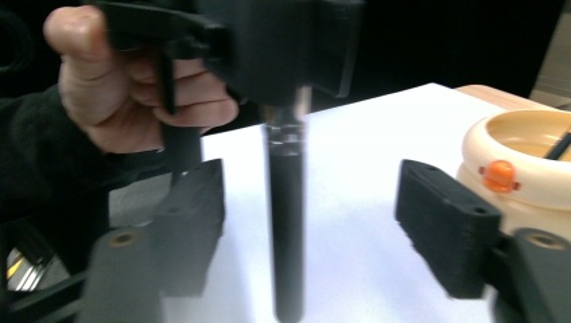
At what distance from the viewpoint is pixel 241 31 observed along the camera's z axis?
0.07 meters

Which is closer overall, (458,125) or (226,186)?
(226,186)

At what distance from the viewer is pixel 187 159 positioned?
181 mm

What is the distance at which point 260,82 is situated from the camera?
0.230ft

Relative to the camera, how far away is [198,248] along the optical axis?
0.243 feet

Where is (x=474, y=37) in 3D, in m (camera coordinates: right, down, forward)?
(0.670, -0.439, 1.026)

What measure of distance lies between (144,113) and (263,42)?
5.92 inches

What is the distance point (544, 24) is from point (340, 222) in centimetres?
127.7

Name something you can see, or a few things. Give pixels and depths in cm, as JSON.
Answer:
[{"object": "cream holder", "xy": [531, 167], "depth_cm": 18.2}]

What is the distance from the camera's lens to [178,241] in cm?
6.8

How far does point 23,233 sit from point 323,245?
1.63 m

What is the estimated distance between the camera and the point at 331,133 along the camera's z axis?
46.9cm

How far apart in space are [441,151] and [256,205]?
0.808 feet

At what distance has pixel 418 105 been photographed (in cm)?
50.5

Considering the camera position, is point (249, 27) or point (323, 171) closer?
point (249, 27)

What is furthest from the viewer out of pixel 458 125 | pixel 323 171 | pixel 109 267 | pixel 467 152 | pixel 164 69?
pixel 458 125

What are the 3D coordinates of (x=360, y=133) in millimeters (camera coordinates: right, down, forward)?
(116, -42, 453)

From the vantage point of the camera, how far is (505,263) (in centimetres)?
6.5
